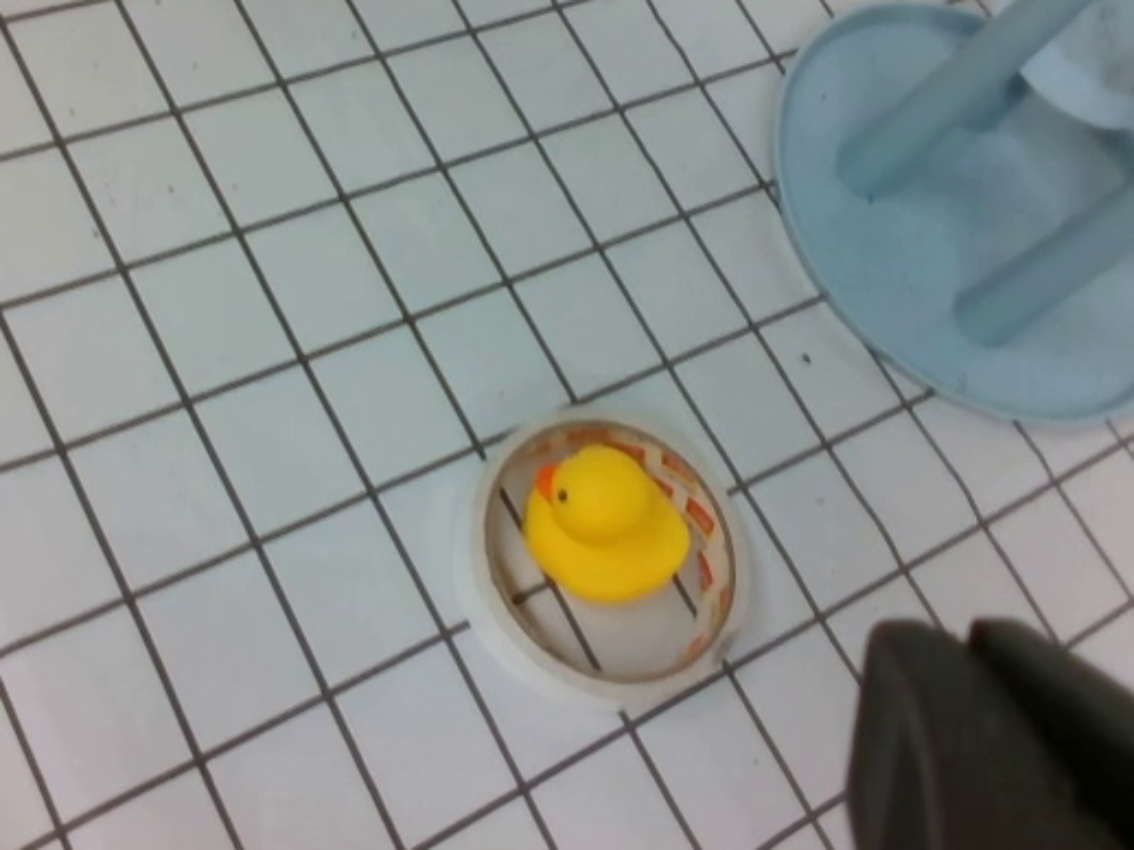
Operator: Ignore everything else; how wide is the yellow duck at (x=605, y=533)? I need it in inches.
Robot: To grasp the yellow duck at (x=605, y=533), the gripper must open about 1.6 in.
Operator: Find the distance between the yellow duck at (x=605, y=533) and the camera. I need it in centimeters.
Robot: The distance between the lens and the yellow duck at (x=605, y=533) is 36.7 cm.
